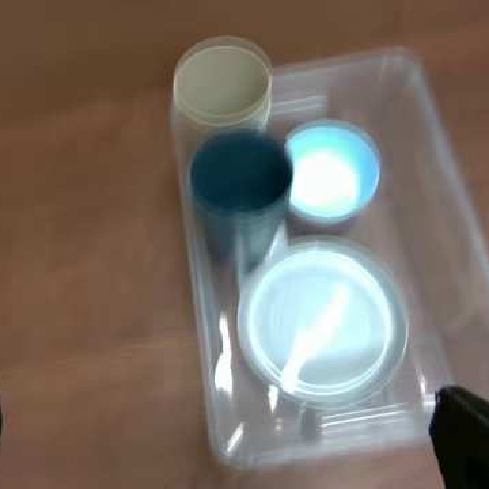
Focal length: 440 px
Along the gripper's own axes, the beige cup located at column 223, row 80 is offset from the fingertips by 0in right, 1in up and 16in forward.
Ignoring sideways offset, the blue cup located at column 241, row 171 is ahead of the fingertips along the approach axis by 13in.
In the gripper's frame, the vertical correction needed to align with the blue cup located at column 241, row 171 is 2in down.
